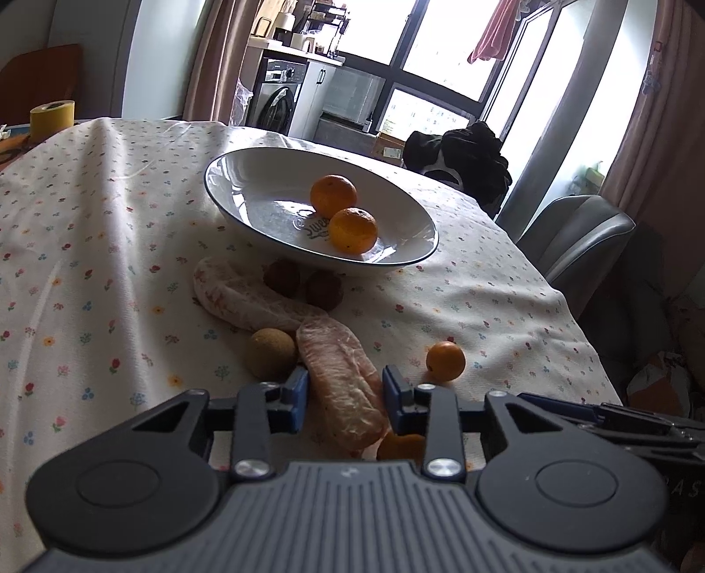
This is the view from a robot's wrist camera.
Input: From the camera's viewpoint, should the peeled pink segment near (226, 291) be moved right or left to close the sideways gap to the brownish round fruit near (444, 359)?
Output: Right.
Input: Which side of the peeled pink segment near (226, 291) is the midpoint between the peeled pink segment near (226, 291) and the brownish round fruit near (444, 359), right or left?
Output: Right.
